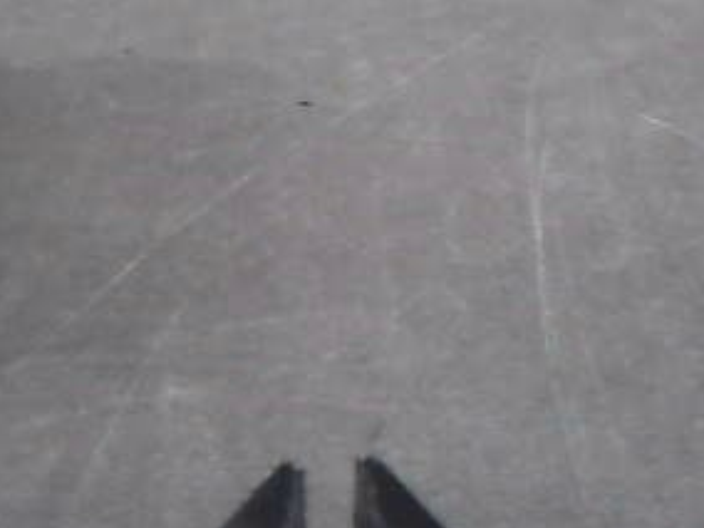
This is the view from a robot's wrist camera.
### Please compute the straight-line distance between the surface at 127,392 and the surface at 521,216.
Approximately 0.165 m

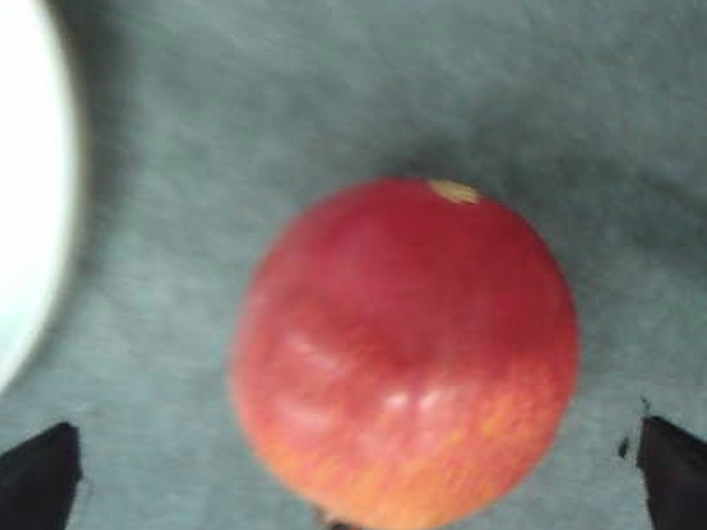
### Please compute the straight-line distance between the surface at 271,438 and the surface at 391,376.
Approximately 0.031 m

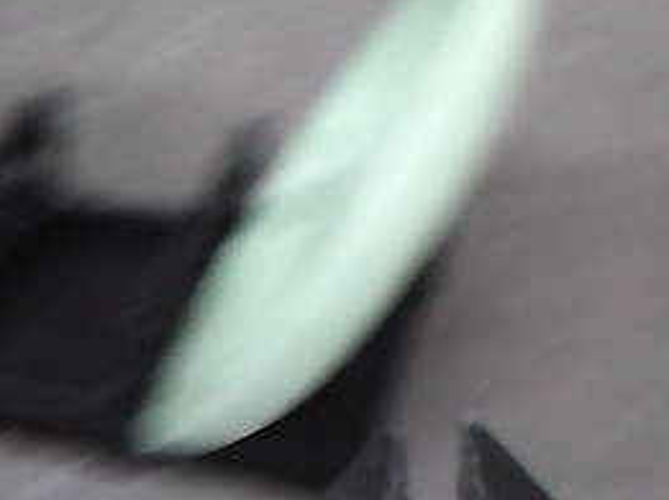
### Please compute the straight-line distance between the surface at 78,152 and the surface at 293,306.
Approximately 0.283 m

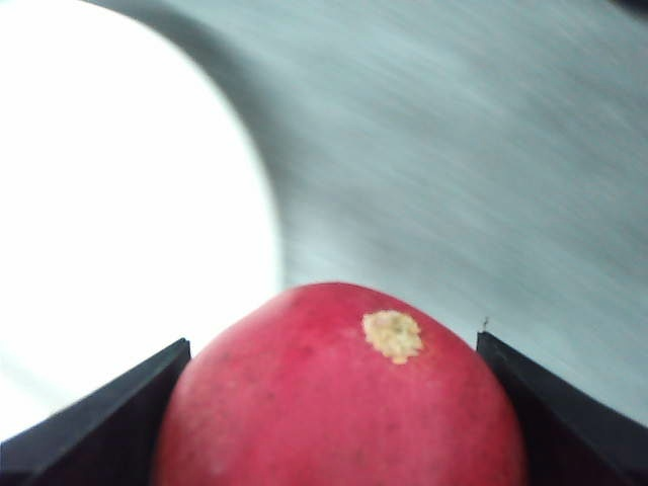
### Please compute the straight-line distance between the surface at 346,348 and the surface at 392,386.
Approximately 0.010 m

